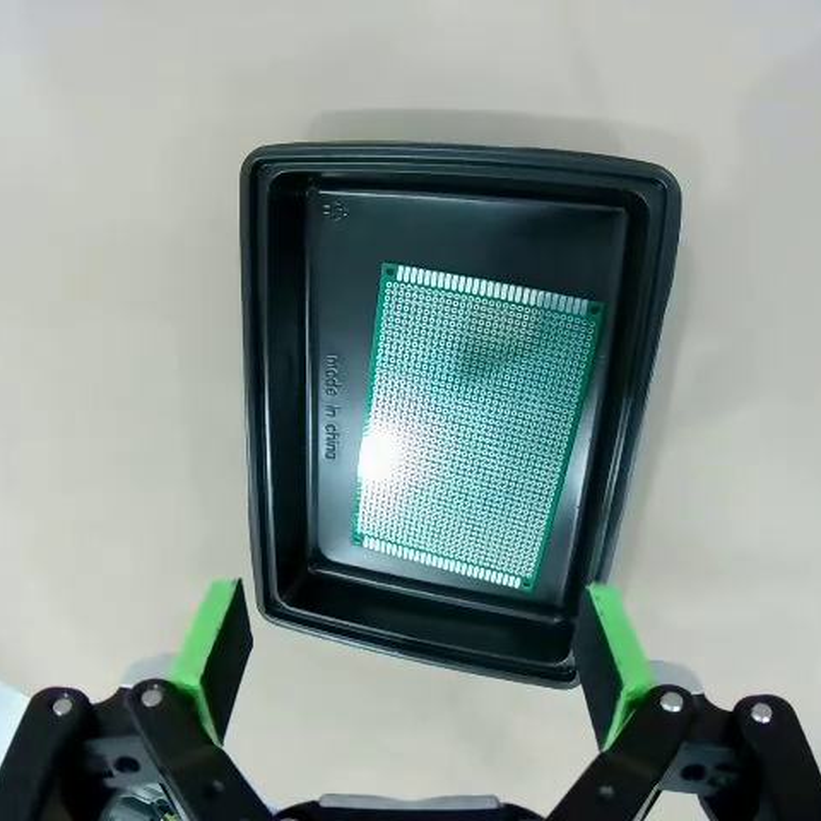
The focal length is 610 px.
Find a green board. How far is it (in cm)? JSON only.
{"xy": [481, 360], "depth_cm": 22.0}
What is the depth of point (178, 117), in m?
0.22
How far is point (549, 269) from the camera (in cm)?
20.3
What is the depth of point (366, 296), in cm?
22.4
